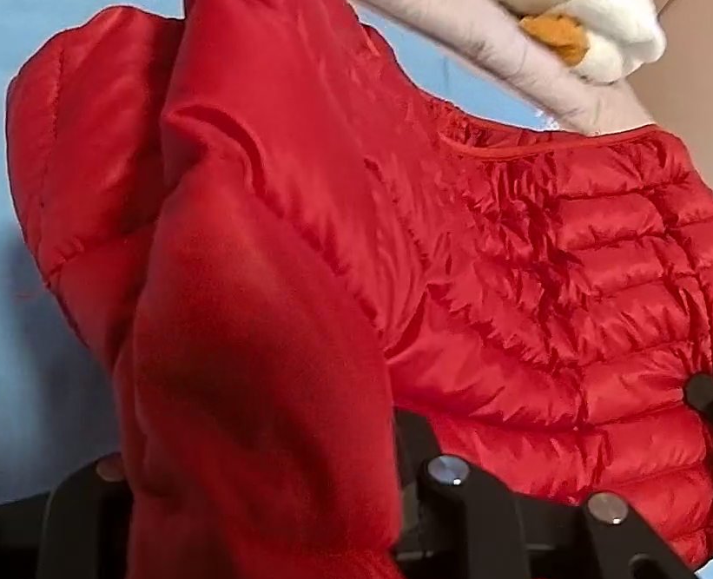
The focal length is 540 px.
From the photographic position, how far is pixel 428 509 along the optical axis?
0.080 metres

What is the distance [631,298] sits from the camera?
0.789 ft

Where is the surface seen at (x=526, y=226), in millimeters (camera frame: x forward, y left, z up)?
(254, -85, 30)

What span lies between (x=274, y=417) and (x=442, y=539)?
34 millimetres

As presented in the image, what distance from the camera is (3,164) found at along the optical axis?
0.221 m

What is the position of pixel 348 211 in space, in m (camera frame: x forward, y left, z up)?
(0.094, 0.001, 0.014)

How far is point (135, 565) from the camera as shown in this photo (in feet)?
0.202

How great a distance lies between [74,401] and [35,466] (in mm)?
33

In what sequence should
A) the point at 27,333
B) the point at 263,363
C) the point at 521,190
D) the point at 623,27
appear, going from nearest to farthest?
the point at 263,363 → the point at 27,333 → the point at 521,190 → the point at 623,27

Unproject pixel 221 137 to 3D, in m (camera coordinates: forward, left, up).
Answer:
(0.079, 0.021, 0.024)

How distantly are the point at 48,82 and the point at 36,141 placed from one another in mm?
14

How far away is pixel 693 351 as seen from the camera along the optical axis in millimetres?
243

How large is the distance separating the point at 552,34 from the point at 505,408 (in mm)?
725

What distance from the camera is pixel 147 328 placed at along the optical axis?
0.067 metres

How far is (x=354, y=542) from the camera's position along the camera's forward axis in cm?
6.5

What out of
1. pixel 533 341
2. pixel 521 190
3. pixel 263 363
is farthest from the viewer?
pixel 521 190

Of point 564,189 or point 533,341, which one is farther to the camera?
point 564,189

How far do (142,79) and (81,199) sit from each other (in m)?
0.029

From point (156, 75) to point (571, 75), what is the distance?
0.811m

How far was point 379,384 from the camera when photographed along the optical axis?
2.97 inches

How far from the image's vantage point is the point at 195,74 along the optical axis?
81 millimetres

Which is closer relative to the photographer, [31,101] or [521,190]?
[31,101]

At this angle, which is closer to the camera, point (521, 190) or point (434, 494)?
point (434, 494)
